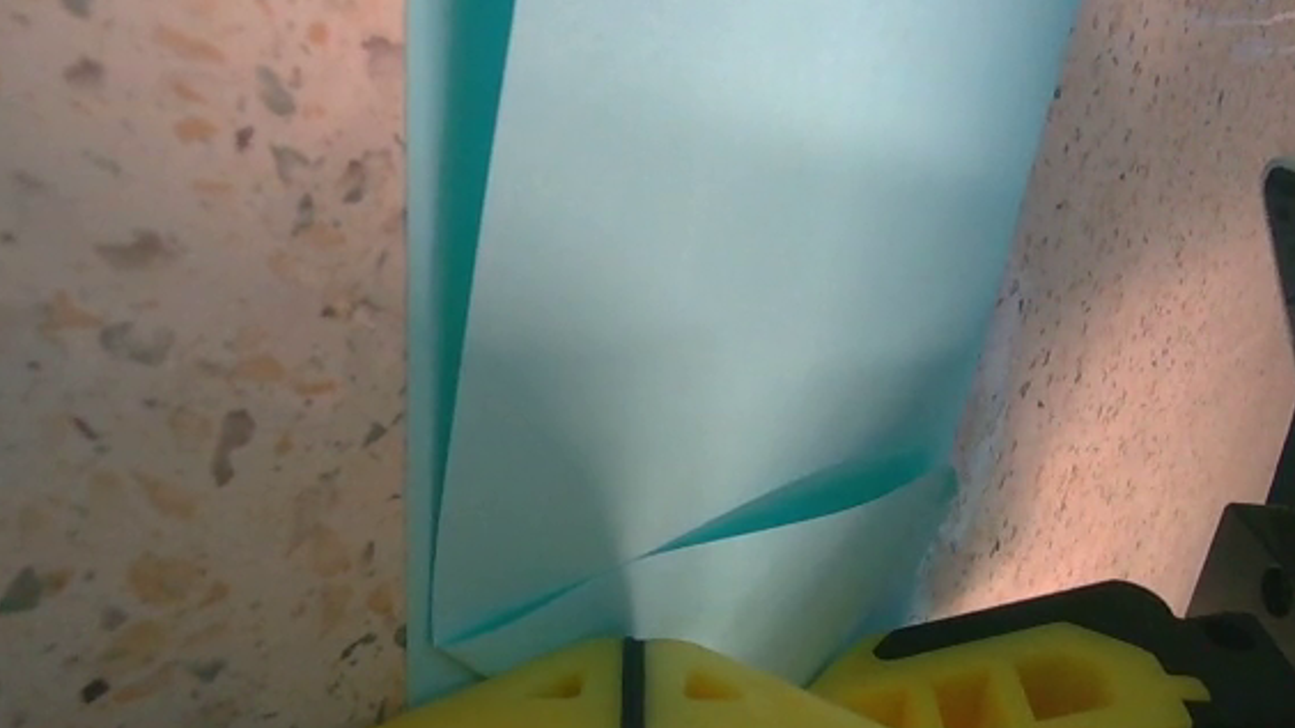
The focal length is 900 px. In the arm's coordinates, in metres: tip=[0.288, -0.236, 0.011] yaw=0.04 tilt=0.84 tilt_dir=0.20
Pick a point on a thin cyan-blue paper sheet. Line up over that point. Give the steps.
Thin cyan-blue paper sheet: at (738, 49)
Where the gripper would land: (614, 673)
Error right in the image ≈ 0.015 m
Error up in the image ≈ 0.062 m
Image right, in the arm's axes = (cos(yaw), sin(yaw)) = (cos(0.04), sin(0.04)) = (0.999, 0.040)
Image up, in the arm's axes = (-sin(yaw), cos(yaw)) = (-0.040, 0.999)
Move = error right · image right + error up · image up = 0.015 · (0.999, 0.040) + 0.062 · (-0.040, 0.999) = (0.013, 0.063) m
Target = tip + move = (0.288, -0.236) + (0.013, 0.063) = (0.301, -0.173) m
Distance to move = √(0.013² + 0.063²) = 0.064 m
Lined up already (within 0.02 m)? 0.064 ≥ 0.02, so no
